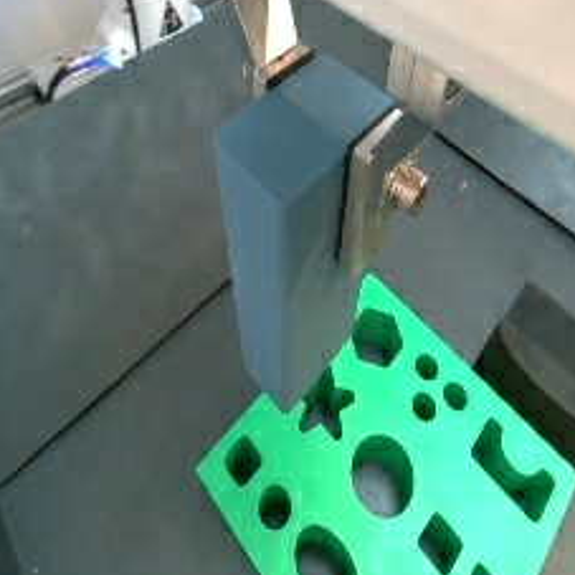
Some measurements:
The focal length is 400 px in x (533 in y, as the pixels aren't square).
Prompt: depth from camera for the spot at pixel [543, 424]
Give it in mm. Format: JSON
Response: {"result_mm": 367}

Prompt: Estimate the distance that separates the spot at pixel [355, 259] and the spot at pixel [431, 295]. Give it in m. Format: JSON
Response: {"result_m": 0.373}

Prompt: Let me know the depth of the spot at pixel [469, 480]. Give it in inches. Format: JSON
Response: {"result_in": 12.8}

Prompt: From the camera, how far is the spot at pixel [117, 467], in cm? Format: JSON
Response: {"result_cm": 38.1}

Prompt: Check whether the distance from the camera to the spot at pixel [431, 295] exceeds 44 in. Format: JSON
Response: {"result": false}

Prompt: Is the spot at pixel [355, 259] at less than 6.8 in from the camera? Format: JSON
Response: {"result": true}

